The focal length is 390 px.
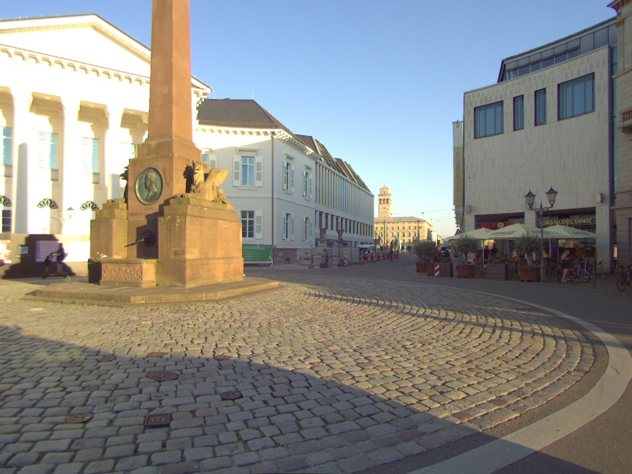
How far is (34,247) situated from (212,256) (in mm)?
17871

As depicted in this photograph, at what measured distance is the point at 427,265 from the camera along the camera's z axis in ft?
84.9

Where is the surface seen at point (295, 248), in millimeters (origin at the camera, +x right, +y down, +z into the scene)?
(-2373, 1260, 43953)

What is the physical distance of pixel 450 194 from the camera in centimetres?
3843

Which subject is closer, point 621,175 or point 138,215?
point 138,215

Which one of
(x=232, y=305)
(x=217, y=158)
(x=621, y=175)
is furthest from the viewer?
(x=217, y=158)

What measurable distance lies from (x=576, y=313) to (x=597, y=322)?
1101 millimetres

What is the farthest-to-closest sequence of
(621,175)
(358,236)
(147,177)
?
1. (358,236)
2. (621,175)
3. (147,177)

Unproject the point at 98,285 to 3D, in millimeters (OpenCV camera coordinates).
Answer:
(-5478, 1170, 9469)

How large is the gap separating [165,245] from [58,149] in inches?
1067

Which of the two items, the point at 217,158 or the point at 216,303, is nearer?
the point at 216,303

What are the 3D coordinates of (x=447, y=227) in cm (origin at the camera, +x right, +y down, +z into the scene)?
(1070, -76, 3253)

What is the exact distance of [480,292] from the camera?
13164 mm

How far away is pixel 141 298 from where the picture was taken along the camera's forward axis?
336 inches

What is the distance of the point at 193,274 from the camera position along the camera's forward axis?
33.9ft

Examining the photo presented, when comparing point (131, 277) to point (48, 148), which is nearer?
point (131, 277)

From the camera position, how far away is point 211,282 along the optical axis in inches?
410

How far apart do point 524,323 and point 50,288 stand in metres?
10.6

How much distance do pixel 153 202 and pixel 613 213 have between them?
88.0ft

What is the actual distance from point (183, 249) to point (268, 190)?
29288 mm

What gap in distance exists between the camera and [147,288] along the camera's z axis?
8.84 meters

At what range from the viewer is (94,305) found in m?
7.89

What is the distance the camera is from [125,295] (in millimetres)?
8454
